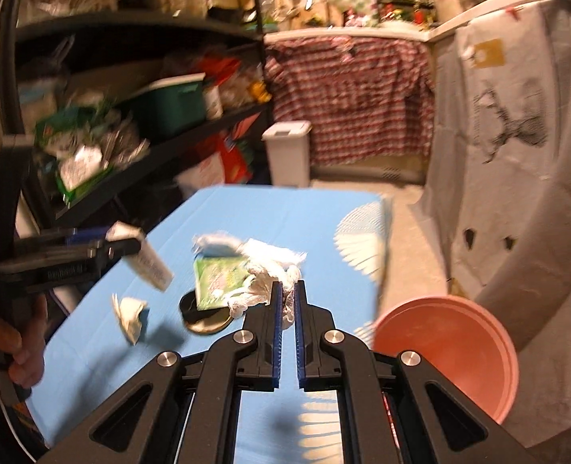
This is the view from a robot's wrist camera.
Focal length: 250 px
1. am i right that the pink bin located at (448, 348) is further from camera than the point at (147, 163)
no
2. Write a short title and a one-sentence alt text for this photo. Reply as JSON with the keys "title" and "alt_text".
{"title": "Gripper Over a Blue Table", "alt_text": "A black gripper holds a crumpled, clear-looking piece of wrapping above a blue surface with a few small items on it, beside a round tub."}
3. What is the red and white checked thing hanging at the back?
It looks like a piece of checked cloth draped over an edge.
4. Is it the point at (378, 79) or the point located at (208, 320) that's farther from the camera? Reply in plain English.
The more distant is the point at (378, 79).
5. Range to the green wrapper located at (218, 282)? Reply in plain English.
I'd say 32 centimetres.
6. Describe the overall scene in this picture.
A cluttered room has dark shelves packed with bags and containers on the left and a blue surface in the middle with several small items on it. Black gripper fingers reach in from the bottom, and another dark device with a hand near it is at the left edge. Greyish fabric with dark markings hangs on the right, near a round, reddish container.
